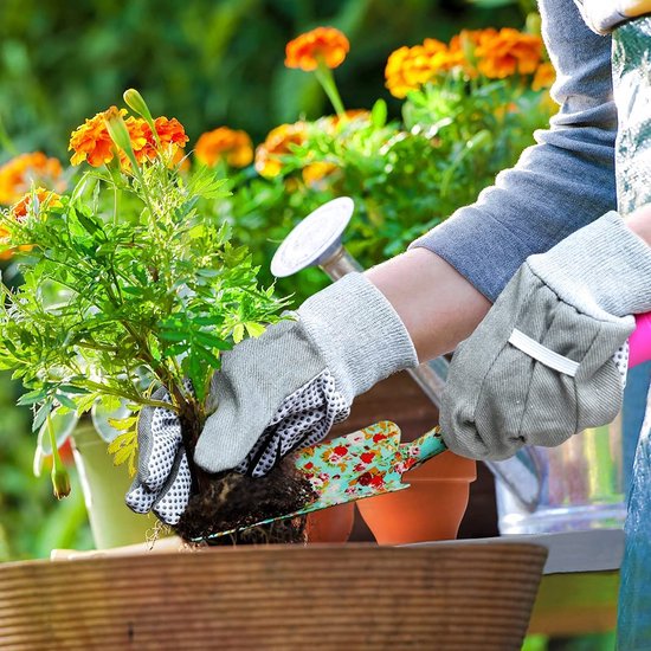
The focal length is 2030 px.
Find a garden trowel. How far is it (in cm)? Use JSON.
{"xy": [355, 468], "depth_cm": 136.2}
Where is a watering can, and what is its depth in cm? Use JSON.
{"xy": [530, 470], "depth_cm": 178.0}
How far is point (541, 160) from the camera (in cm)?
157.7
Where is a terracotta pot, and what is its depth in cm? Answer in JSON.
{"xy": [423, 503], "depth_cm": 157.5}
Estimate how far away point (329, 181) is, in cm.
229.0
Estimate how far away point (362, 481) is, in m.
1.362
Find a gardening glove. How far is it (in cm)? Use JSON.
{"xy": [276, 392], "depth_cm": 132.1}
